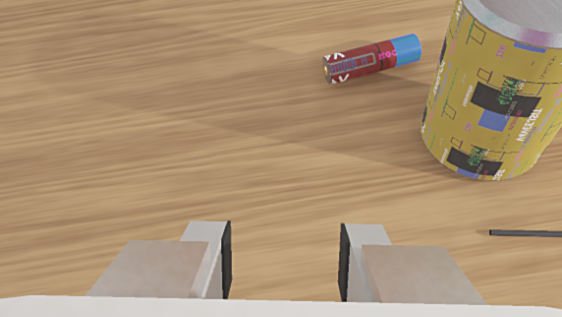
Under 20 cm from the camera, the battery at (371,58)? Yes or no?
no
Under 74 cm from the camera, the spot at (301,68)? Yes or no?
yes
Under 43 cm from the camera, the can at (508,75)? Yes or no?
yes
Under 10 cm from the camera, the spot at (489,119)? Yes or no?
no
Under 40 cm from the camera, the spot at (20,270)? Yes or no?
yes
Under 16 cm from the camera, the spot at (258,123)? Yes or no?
no
